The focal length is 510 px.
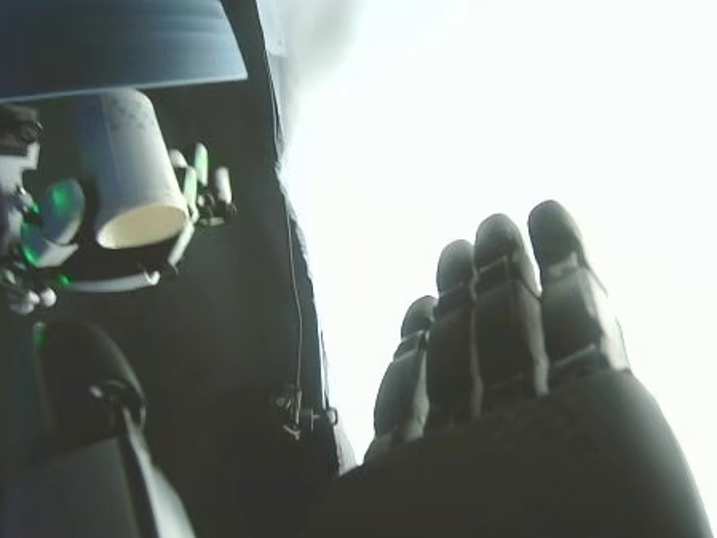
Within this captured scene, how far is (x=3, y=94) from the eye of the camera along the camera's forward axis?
0.165m

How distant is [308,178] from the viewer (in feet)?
1.775

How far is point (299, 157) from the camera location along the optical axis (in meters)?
0.538

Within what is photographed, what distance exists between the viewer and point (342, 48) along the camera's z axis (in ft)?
1.407

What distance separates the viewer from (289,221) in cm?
58.1

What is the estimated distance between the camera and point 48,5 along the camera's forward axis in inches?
6.56

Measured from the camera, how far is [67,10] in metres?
0.168

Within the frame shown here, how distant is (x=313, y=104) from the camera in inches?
19.12

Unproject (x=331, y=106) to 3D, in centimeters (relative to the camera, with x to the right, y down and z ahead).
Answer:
(-2.4, -14.9, 46.9)

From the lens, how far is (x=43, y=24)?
16.6 cm
